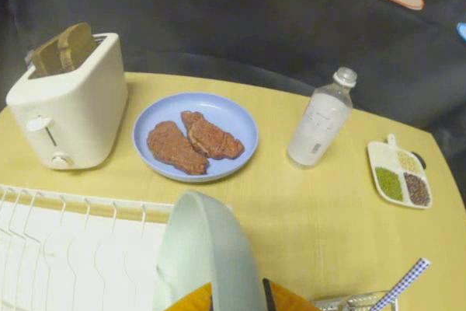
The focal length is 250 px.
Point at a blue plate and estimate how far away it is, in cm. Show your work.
Position in the image: (224, 113)
Edges: (133, 137), (258, 137)
Size in pixels = 258 - 133 = 125 px
True size ≈ 21.8 cm
Depth = focal length * true size / size in pixels = 250 * 21.8 / 125 = 43.6 cm
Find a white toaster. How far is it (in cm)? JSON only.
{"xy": [65, 105], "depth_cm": 24.4}
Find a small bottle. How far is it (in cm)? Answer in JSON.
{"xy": [328, 111], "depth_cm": 33.8}
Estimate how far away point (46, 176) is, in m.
0.319
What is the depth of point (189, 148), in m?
0.406
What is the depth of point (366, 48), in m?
0.536
